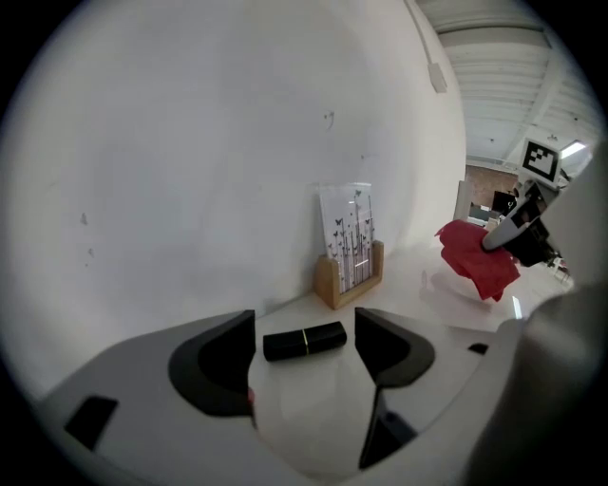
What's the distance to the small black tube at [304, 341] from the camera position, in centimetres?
Approximately 10.7 cm.
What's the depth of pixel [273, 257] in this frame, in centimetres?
The camera is 13.8 cm from pixel [273, 257].
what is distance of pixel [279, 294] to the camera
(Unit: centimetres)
It's about 15.4 cm away.
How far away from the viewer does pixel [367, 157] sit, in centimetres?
Its depth is about 16.4 cm.
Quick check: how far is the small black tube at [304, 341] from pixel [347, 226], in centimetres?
It comes to 12.7 cm.
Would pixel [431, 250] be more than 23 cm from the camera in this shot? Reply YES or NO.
YES
